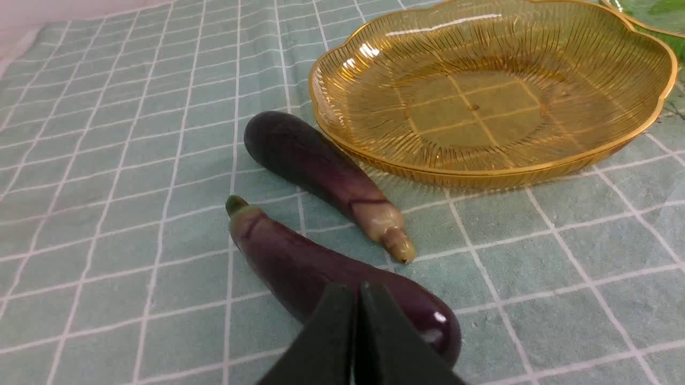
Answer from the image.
Estimate the camera's range to point (652, 85). Measure in cm. Tell me briefly.

I'd say 32.0 centimetres.

Estimate the camera's range to point (661, 153). Measure in cm. Tell me briefly.

I'd say 30.8 centimetres.

Estimate the camera's range to point (478, 89). Measure in cm. Tell me briefly.

I'd say 39.2 centimetres.

Estimate the camera's range to point (542, 111). Measure in cm. Tell me briefly.

I'd say 35.8 centimetres.

